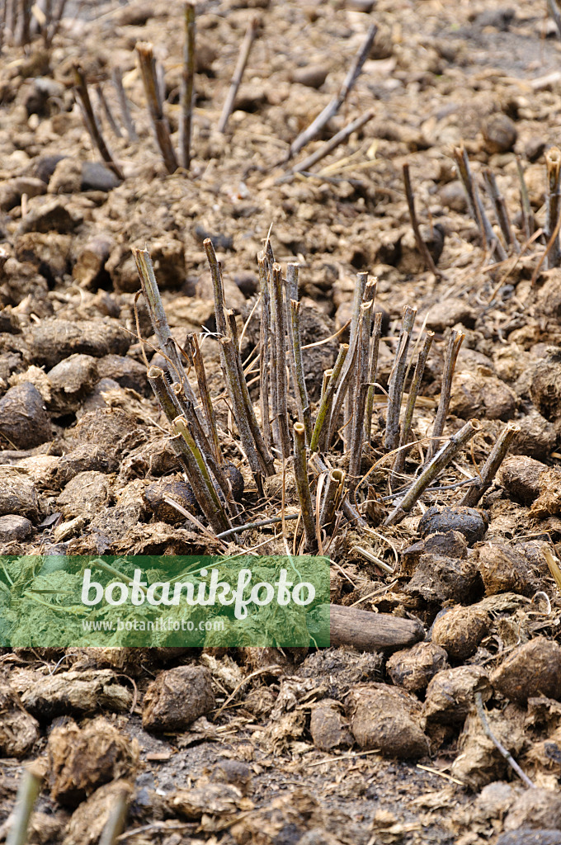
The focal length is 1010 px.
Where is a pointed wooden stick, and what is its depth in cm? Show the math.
Position in the image: (339, 96)
Edge pixels: (291, 157), (376, 27)
Span in pixels = √((376 - 291)² + (157 - 27)²) = 155 px
Actual span ≈ 18.8 cm
Distance = focal length × actual span / span in pixels = 1010 × 18.8 / 155 = 122.5 cm
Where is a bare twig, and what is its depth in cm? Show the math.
Position in the image: (412, 408)
Edge pixels: (393, 485), (428, 331)
Span in pixels = √((428 - 393)² + (485 - 331)²) = 158 px
Actual span ≈ 12.0 cm
Distance = focal length × actual span / span in pixels = 1010 × 12.0 / 158 = 76.7 cm
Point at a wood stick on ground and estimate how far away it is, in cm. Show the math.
Position in the image: (280, 357)
Edge pixels: (276, 265), (285, 457)
Span in pixels = √((285 - 276)² + (457 - 265)²) = 192 px
Actual span ≈ 14.1 cm
Distance = focal length × actual span / span in pixels = 1010 × 14.1 / 192 = 74.2 cm
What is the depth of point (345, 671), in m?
0.66
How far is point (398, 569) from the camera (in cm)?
71.3
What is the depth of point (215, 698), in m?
0.65
